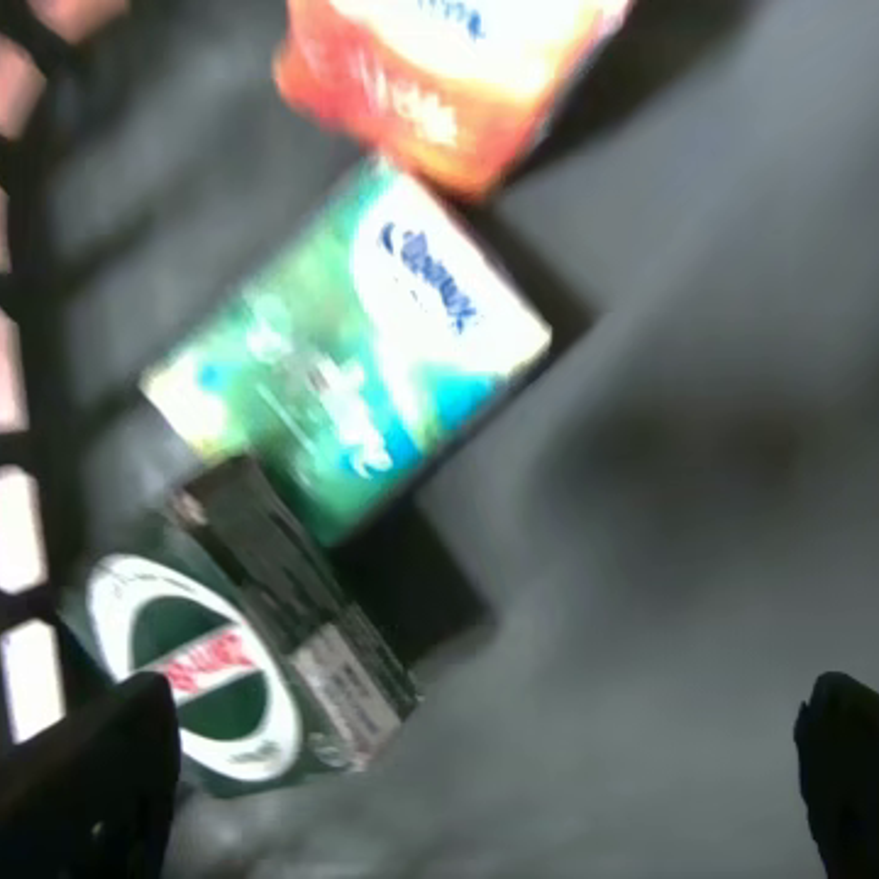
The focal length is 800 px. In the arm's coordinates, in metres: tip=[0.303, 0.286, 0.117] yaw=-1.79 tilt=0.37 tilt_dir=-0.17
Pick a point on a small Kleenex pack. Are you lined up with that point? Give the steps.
Small Kleenex pack: at (369, 340)
Where the gripper would land: (487, 544)
Offset right in the picture ≈ -0.024 m
Offset up in the picture ≈ 0.048 m
Picture right, in the arm's axes = (cos(yaw), sin(yaw)) = (cos(-1.79), sin(-1.79)) = (-0.217, -0.976)
Picture up, in the arm's axes = (-sin(yaw), cos(yaw)) = (0.976, -0.217)
Move = offset right × picture right + offset up × picture up = -0.024 × (-0.217, -0.976) + 0.048 × (0.976, -0.217) = (0.052, 0.013) m
New position = tip + move = (0.303, 0.286) + (0.052, 0.013) = (0.355, 0.299) m
Distance to move = √(0.052² + 0.013²) = 0.054 m
Lined up (within 0.02 m)? 0.054 ≥ 0.02, so no
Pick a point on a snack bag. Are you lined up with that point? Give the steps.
Snack bag: at (435, 74)
Where the gripper would land: (487, 544)
Offset right in the picture ≈ -0.010 m
Offset up in the picture ≈ 0.094 m
Picture right, in the arm's axes = (cos(yaw), sin(yaw)) = (cos(-1.79), sin(-1.79)) = (-0.217, -0.976)
Picture up, in the arm's axes = (-sin(yaw), cos(yaw)) = (0.976, -0.217)
Move = offset right × picture right + offset up × picture up = -0.010 × (-0.217, -0.976) + 0.094 × (0.976, -0.217) = (0.094, -0.011) m
New position = tip + move = (0.303, 0.286) + (0.094, -0.011) = (0.397, 0.275) m
Distance to move = √(0.094² + (-0.011)²) = 0.095 m
Lined up (within 0.02 m)? 0.095 ≥ 0.02, so no
